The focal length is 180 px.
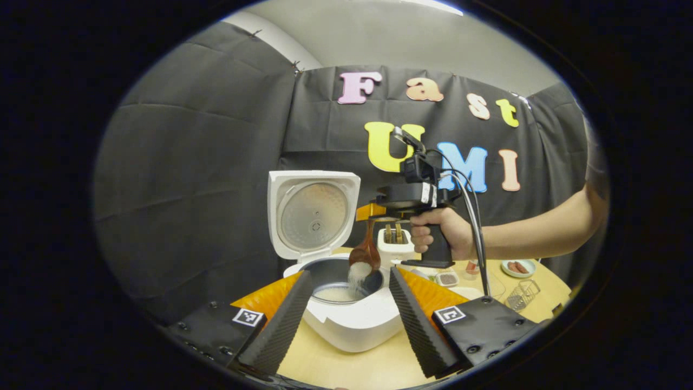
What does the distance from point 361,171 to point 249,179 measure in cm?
63.1

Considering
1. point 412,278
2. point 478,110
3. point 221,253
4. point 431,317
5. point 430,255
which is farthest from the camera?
point 478,110

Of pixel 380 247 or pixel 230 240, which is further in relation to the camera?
pixel 230 240

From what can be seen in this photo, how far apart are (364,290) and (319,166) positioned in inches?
31.48

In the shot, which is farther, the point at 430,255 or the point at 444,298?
the point at 430,255

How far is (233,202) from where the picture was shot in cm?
72.1

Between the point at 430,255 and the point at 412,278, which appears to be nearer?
the point at 412,278

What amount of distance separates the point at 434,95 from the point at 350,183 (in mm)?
1009

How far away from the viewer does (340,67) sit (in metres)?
0.93

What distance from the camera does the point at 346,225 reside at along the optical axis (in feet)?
1.77

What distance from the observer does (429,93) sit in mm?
856

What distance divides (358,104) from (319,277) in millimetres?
1086

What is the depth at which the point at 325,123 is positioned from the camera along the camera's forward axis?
0.99 meters

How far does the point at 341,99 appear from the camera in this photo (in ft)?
3.18

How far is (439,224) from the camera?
0.814 ft

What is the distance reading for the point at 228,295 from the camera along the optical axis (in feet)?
2.03

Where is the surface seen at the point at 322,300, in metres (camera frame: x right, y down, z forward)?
(-0.053, 0.248, 0.308)

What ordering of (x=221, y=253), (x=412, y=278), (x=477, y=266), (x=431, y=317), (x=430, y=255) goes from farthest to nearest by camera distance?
(x=221, y=253) → (x=477, y=266) → (x=430, y=255) → (x=412, y=278) → (x=431, y=317)

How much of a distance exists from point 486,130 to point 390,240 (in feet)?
3.53

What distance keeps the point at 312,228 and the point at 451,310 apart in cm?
42.8

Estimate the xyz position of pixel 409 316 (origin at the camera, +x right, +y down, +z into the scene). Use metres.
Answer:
(0.038, 0.082, 0.078)

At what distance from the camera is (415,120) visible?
2.990 feet

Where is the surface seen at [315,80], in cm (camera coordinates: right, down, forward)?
(-23.5, -97.0, 96.4)
